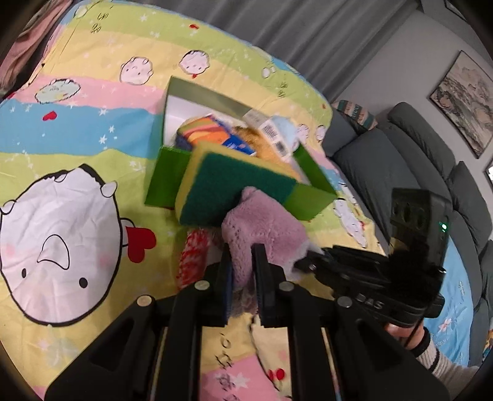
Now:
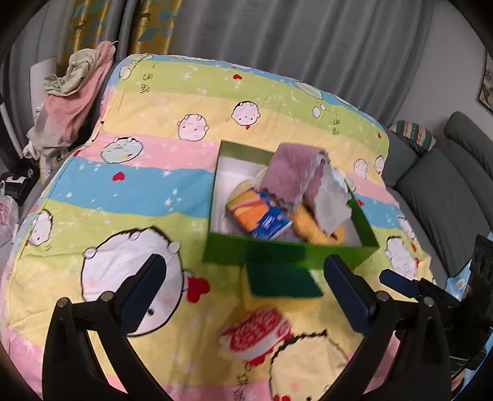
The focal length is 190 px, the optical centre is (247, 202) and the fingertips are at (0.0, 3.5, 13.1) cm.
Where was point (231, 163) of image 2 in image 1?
[177, 103]
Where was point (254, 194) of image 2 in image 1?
[212, 121]
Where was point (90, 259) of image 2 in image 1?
[8, 215]
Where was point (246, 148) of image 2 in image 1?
[196, 88]
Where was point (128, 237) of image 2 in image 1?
[52, 180]
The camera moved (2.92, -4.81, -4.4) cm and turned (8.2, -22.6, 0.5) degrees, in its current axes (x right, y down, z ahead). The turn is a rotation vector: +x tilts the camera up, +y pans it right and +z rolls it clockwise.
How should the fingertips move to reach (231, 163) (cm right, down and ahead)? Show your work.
In image 1: (177, 103)
Lens distortion: too large to triangulate
Depth by eye ≈ 36.3 cm
Right of the camera = (x - centre x) * depth / focal length = (231 - 247) * 36.3 / 190 = -3.1 cm
Down from the camera = (y - centre y) * depth / focal length = (163 - 202) * 36.3 / 190 = -7.5 cm
Offset = (right, down, depth) - fingertips = (-3.1, -7.5, 36.3) - (0.0, 3.5, 13.1) = (-3.1, -11.0, 23.2) cm
Would closing now pinch that exact spot? no
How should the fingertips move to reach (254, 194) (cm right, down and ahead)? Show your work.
In image 1: (212, 121)
Lens distortion: too large to triangulate
Depth by eye ≈ 24.8 cm
Right of the camera = (x - centre x) * depth / focal length = (254 - 247) * 24.8 / 190 = 0.9 cm
Down from the camera = (y - centre y) * depth / focal length = (194 - 202) * 24.8 / 190 = -1.0 cm
Offset = (right, down, depth) - fingertips = (0.9, -1.0, 24.8) - (0.0, 3.5, 13.1) = (0.9, -4.5, 11.7) cm
Would closing now pinch that exact spot? no
